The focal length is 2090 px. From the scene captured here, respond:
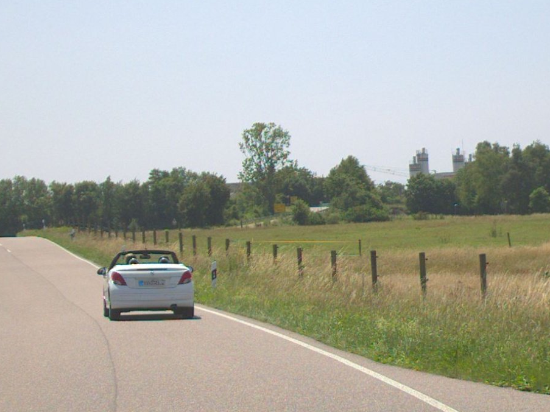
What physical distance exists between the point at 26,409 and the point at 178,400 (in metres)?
1.57

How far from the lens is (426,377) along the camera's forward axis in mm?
22844

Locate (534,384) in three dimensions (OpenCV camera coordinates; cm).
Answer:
(265, 181, 2120)

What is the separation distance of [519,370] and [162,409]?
449 cm

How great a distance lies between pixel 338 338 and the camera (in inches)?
1238

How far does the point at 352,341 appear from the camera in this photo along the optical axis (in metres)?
30.2

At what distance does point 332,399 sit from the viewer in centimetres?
1995

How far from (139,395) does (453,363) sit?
4.55 meters

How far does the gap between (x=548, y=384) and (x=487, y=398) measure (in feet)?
4.20

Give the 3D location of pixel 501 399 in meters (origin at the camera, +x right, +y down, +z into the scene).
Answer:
(2.14, 1.82, 19.64)

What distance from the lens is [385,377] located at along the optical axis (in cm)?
2289

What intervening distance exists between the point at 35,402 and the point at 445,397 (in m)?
4.24

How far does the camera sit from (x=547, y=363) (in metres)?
21.7

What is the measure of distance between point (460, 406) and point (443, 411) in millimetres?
380

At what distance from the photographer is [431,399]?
19.8 metres

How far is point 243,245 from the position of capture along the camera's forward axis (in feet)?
234

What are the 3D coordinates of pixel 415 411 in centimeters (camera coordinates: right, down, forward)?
(124, 181, 1849)

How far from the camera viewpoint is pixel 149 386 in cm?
2210
